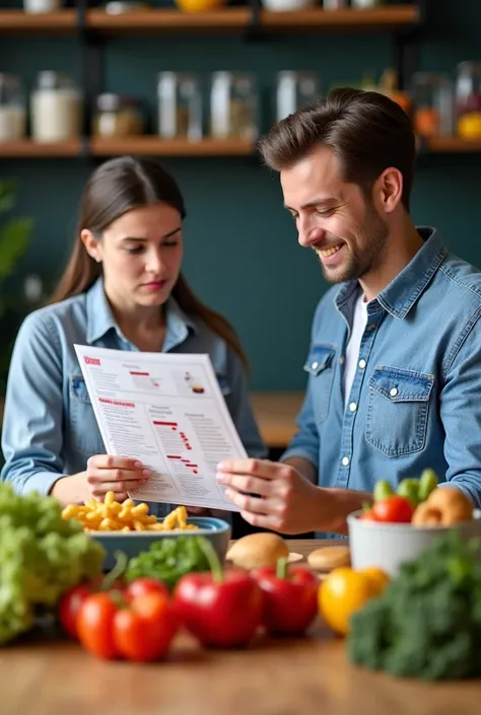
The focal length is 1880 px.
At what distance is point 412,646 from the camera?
1970 mm

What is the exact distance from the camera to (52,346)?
14.2ft

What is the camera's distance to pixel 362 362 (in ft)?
12.9

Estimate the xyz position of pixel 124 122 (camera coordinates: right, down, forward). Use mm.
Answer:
(-410, -830, 6637)

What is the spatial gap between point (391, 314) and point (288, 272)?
10.9 ft

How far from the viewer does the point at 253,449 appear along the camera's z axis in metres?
4.69

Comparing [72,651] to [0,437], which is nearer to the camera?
[72,651]

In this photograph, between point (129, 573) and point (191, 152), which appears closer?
point (129, 573)

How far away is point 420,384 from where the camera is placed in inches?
145

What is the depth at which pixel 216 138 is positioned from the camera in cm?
663

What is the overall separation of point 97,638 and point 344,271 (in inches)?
71.9

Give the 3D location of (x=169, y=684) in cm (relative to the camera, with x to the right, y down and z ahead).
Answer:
(-8, 35, 202)

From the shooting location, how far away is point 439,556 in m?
2.03

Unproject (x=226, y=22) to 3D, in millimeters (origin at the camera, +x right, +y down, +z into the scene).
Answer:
(-48, -1168, 6563)

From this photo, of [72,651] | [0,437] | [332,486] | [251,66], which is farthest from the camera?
[251,66]

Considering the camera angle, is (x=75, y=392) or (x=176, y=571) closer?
(x=176, y=571)

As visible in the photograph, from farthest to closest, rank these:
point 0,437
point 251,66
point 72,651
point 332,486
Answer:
point 251,66 → point 0,437 → point 332,486 → point 72,651

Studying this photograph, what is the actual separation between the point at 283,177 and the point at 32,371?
0.82 m

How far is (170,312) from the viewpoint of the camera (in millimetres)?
4622

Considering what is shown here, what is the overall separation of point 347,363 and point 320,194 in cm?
55

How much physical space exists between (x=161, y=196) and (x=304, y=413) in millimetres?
606

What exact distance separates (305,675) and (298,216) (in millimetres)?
1864

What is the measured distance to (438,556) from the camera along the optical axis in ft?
6.66
